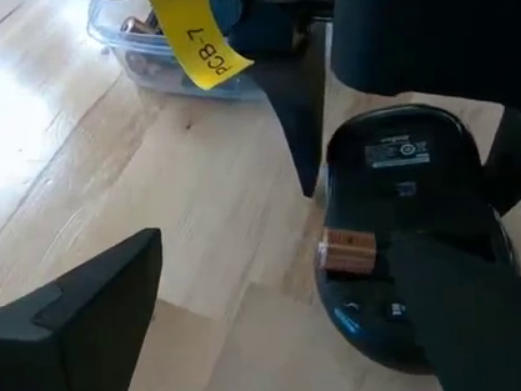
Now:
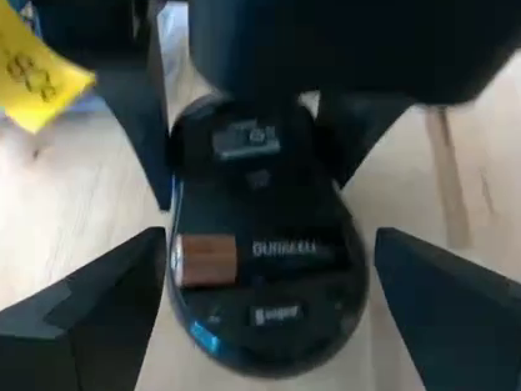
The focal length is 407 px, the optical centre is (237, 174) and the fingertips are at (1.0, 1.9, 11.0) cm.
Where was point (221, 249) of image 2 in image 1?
[362, 244]
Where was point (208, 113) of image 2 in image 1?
[364, 126]
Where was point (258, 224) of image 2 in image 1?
[400, 227]
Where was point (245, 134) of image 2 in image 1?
[396, 147]
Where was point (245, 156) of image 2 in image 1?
[395, 166]
